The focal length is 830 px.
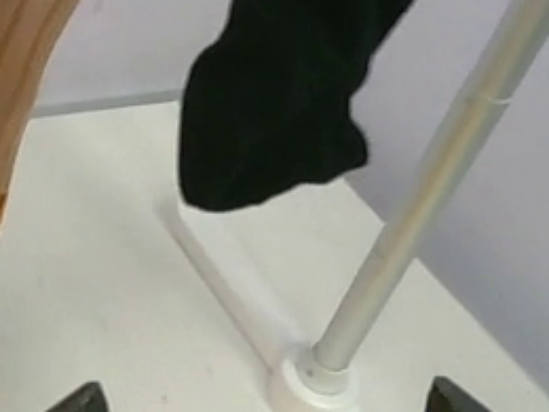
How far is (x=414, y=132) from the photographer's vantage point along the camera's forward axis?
76.5 cm

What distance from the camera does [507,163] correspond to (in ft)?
2.29

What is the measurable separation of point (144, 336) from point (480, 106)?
27.5cm

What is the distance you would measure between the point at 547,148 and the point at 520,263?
100 mm

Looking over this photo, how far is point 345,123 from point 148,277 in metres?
0.40

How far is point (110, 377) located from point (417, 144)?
38.0cm

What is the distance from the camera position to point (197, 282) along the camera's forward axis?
23.65 inches

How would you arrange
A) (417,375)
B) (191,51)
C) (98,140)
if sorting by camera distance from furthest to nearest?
(191,51) → (98,140) → (417,375)

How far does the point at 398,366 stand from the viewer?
0.61 meters

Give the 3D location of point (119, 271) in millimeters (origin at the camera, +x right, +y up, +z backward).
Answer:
(-110, -47, -582)

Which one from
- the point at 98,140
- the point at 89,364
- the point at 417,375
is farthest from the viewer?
the point at 98,140

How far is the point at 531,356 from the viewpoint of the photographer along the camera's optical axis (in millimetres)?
704

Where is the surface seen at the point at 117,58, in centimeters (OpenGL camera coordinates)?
(-13.8, 12.8, -74.1)

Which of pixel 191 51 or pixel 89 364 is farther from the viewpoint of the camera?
pixel 191 51

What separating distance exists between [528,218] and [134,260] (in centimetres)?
33.0

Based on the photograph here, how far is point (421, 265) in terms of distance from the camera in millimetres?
712

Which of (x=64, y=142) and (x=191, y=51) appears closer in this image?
(x=64, y=142)

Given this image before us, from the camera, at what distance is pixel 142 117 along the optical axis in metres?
0.73

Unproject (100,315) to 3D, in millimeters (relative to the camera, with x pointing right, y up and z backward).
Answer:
(-116, -74, -545)

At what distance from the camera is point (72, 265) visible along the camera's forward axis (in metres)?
0.57

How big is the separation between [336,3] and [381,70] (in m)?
0.59

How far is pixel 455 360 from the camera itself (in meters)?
0.63
